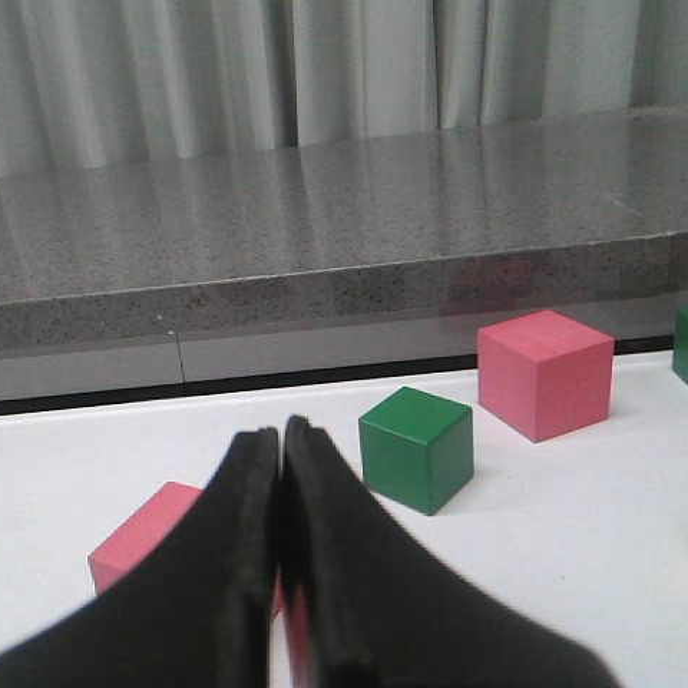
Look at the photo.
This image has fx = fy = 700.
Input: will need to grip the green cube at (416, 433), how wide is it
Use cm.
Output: 7.2cm
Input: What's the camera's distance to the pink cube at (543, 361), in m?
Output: 0.438m
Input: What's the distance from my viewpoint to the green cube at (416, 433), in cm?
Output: 39.5cm
